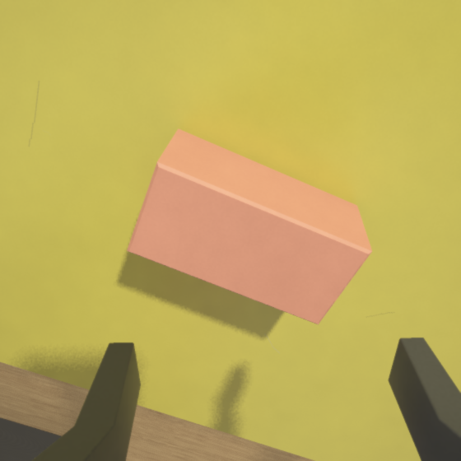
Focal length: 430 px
Q: What's the horizontal offset of point x=340, y=418 from the tool tip in this view? No need to be exact.
A: 0.06 m to the right, more or less.
Q: What planar nudge makes the fingers point straight at the block? No need to be exact.
A: Jog 0.00 m to the left and 0.01 m up.
Q: In this image, is point x=249, y=51 less than 0.2 m from the tips of the fingers? Reply YES or NO.
A: YES.
Q: left or right to line up w/ point x=288, y=346?
A: Point x=288, y=346? right.
Q: Along the approach direction, how far is the block past the fingertips? No need to be exact.
A: 0.05 m along the approach axis.
